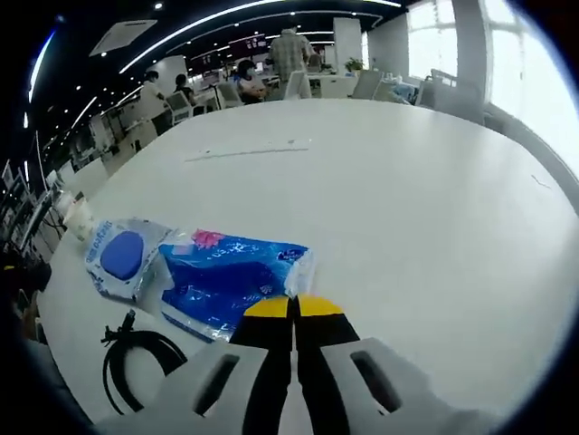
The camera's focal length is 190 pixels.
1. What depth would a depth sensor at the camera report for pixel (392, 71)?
~3.23 metres.
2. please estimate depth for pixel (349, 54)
~3.64 metres.
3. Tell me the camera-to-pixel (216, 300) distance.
~0.13 metres.
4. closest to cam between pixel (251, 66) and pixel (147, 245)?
Pixel (147, 245).
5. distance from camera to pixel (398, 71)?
~3.00 metres.
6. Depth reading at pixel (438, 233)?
~0.17 metres.
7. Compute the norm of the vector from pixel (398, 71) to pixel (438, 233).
~4.92 metres.
